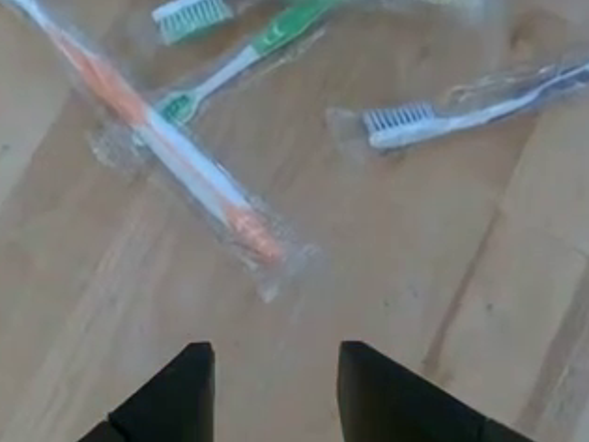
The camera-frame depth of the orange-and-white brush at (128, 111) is 0.257 m.
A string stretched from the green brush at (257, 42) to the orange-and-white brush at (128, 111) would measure 0.065 m.
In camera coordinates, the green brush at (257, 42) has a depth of 0.273 m.
